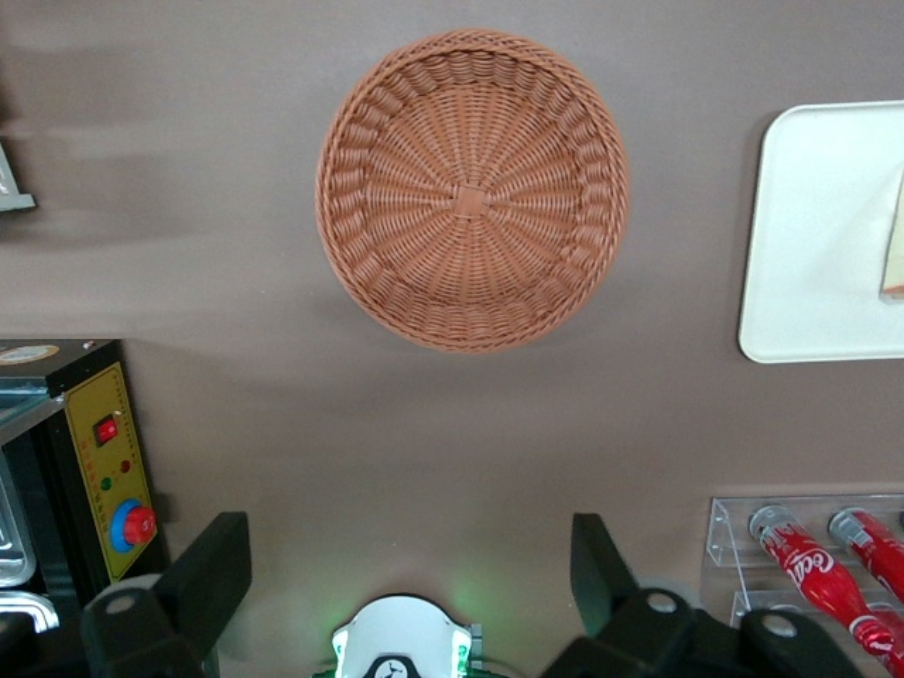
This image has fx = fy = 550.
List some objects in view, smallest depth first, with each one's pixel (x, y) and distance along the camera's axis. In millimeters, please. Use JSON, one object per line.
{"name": "white rectangular tray", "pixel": [829, 181], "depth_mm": 551}
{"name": "brown wicker basket", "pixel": [472, 191], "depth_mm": 553}
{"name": "red Coca-Cola bottle", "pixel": [831, 588], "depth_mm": 556}
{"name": "red Coca-Cola bottle", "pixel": [855, 530], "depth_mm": 643}

